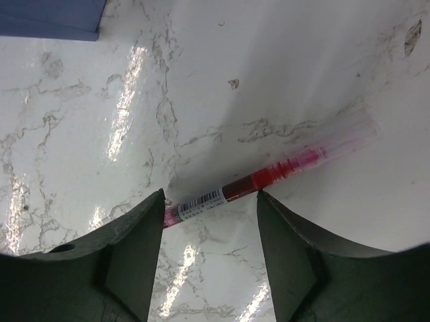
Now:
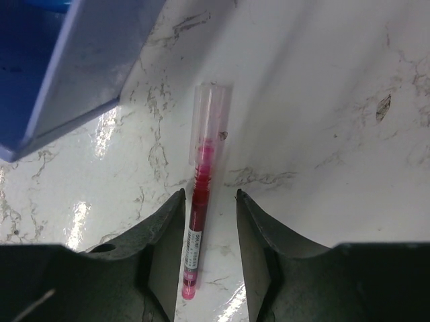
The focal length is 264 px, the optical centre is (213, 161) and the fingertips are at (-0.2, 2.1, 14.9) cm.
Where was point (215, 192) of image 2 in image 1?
[228, 149]
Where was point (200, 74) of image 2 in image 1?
[203, 15]
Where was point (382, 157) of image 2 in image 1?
[413, 96]
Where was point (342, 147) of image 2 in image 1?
[367, 88]
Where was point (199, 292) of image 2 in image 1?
[216, 265]
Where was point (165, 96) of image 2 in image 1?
[171, 44]
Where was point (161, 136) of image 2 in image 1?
[168, 90]
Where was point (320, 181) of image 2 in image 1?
[343, 129]
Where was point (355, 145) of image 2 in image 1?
[382, 85]
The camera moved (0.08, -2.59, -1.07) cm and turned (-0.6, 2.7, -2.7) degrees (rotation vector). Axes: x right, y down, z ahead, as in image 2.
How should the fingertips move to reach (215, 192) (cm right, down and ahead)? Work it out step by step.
In image 1: (228, 149)
Lens distortion: small
Corrected for the turn = (228, 149) rotated by (0.6, -2.7, 2.7) degrees = (216, 147)
Shift in y = 147 − 192 = -45 px
Pixels from centre = 147 − 161 = -14 px
Depth = (focal length × move down − pixels from centre × move ahead) / shift = (264 × (-2.59) − (-14) × (-1.07)) / (-45) = (-683.76 − 14.98) / (-45) = -698.74 / (-45) = 15.5 cm
Right of the camera = (x − centre x) × depth / focal length = (215 − 213) × 15.5 / 264 = 0.1 cm
Down from the camera = (y − centre y) × depth / focal length = (192 − 161) × 15.5 / 264 = 1.8 cm
Offset = (right, down, depth) − fingertips = (0.1, 1.8, 15.5) − (-0.2, 2.1, 14.9) = (0.3, -0.3, 0.6) cm
Between the fingers? maybe
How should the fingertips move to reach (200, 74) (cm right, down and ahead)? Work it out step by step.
In image 1: (203, 15)
Lens distortion: small
Corrected for the turn = (203, 15) rotated by (0.6, -2.7, 2.7) degrees = (197, 10)
Shift in y = 10 − 74 = -64 px
Pixels from centre = 10 − 161 = -151 px
Depth = (focal length × move down − pixels from centre × move ahead) / shift = (264 × (-2.59) − (-151) × (-1.07)) / (-64) = (-683.76 − 161.57) / (-64) = -845.33 / (-64) = 13.2 cm
Right of the camera = (x − centre x) × depth / focal length = (200 − 213) × 13.2 / 264 = -0.7 cm
Down from the camera = (y − centre y) × depth / focal length = (74 − 161) × 13.2 / 264 = -4.3 cm
Offset = (right, down, depth) − fingertips = (-0.7, -4.3, 13.2) − (-0.2, 2.1, 14.9) = (-0.5, -6.4, -1.7) cm
Between the fingers? no
